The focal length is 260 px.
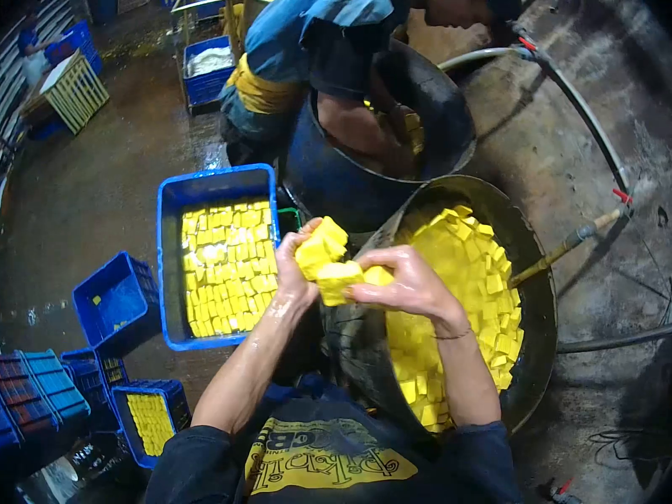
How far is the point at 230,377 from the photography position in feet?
0.948

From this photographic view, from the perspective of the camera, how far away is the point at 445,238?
2.018 ft

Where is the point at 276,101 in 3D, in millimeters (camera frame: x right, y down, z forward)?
(-151, -383, 570)

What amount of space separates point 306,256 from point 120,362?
1465 millimetres

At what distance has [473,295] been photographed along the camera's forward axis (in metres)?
0.604

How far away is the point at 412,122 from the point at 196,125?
1.432m

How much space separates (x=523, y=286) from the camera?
61.0cm

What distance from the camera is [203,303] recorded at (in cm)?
71.5

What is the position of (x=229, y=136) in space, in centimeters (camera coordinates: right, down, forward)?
(-33.3, -36.0, 70.5)

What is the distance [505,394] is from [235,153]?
113.0cm

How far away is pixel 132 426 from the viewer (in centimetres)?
80.1

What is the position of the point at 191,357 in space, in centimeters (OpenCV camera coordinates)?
(-78.5, 57.1, 116.9)

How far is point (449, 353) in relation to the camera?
28.4cm

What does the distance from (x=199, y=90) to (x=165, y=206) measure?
1.224 metres

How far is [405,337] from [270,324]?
0.304 metres

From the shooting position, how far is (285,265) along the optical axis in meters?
0.364

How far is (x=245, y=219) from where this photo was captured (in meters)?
0.809
